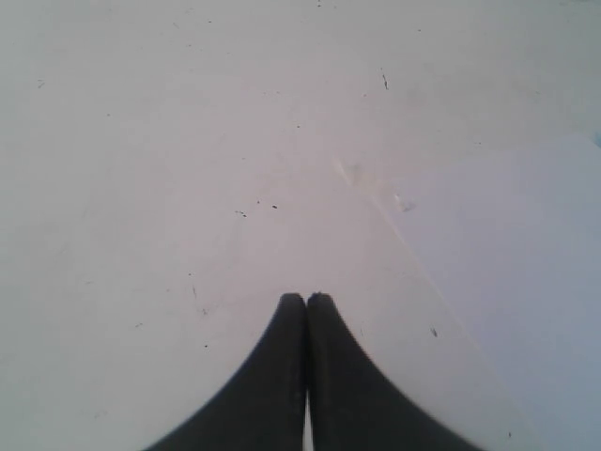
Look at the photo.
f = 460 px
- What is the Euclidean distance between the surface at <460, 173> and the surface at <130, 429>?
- roughly 28.9 cm
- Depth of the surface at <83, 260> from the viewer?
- roughly 29.3 cm
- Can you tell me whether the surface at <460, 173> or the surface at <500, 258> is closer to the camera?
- the surface at <500, 258>
